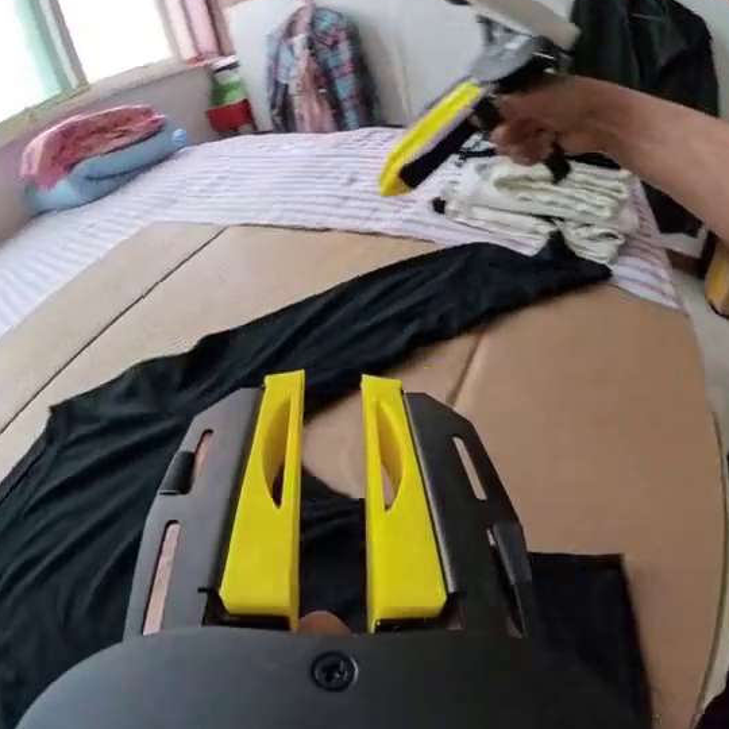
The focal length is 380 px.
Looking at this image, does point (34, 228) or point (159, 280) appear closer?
point (159, 280)

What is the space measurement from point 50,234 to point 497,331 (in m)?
1.796

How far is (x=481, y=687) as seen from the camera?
4.4 centimetres

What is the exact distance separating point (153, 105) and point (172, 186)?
64.20 inches

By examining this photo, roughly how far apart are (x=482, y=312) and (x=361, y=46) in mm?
2315

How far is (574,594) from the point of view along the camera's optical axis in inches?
10.25

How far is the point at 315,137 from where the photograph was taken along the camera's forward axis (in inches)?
59.15

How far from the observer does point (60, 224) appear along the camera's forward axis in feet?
4.292

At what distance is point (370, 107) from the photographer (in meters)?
2.078

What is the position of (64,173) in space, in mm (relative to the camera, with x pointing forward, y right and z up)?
(1303, -1387, 931)

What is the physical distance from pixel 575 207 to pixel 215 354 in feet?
2.249

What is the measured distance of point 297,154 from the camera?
1.322 metres

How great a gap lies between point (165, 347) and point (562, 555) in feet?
1.971

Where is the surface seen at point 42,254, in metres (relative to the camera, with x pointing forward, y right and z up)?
(1.085, -1.214, 0.439)

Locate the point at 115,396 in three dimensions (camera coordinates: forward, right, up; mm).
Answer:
(476, -361, -44)

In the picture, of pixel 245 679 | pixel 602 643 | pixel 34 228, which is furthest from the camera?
pixel 34 228

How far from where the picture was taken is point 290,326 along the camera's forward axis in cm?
53.4

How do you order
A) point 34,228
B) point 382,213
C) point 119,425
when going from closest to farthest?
1. point 119,425
2. point 382,213
3. point 34,228

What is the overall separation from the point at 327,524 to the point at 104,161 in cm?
199.8

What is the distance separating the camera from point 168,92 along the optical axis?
7.184ft

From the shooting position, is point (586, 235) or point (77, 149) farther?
point (77, 149)

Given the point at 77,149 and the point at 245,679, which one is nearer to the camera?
the point at 245,679

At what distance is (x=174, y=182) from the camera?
1346 mm
